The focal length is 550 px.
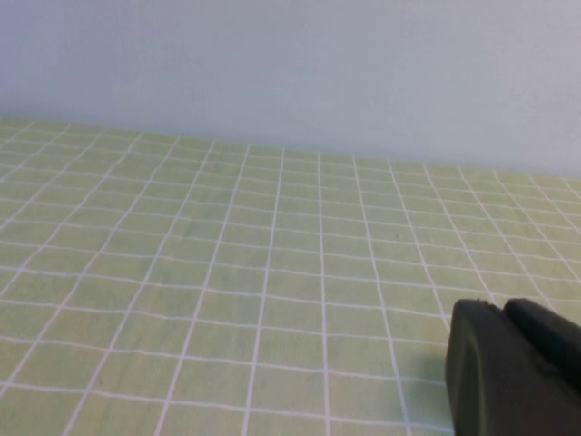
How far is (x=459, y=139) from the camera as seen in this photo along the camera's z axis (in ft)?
2.491

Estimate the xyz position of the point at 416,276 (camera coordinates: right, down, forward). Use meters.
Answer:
(0.115, 0.046, 0.489)

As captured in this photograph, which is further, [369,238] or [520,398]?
[369,238]

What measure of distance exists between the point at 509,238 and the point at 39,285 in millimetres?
451

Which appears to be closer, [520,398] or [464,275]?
[520,398]

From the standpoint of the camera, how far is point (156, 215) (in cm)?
55.0

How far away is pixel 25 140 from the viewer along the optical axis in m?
0.708

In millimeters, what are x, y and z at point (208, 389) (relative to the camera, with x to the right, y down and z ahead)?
(-49, 102, 342)

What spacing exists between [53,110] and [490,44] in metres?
0.588

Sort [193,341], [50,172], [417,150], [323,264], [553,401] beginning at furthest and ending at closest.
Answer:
[417,150], [50,172], [323,264], [193,341], [553,401]

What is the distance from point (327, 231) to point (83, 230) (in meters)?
0.234

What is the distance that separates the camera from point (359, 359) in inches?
14.99

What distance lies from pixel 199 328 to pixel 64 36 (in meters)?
0.506

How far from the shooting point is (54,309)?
400 millimetres

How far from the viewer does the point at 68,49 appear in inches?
28.50

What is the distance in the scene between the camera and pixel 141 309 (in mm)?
409

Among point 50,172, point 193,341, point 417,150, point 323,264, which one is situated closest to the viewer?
point 193,341

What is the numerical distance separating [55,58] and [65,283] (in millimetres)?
423

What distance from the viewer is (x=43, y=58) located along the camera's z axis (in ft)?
2.402

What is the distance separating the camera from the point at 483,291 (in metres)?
0.478

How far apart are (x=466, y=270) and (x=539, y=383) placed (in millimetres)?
448

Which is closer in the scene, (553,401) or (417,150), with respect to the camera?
(553,401)

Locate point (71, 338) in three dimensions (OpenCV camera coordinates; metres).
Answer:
(-0.146, 0.076, 0.374)
